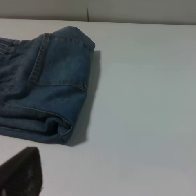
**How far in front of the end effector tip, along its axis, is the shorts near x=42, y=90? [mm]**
331 mm

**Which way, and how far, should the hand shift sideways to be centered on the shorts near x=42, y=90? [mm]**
left 150 mm

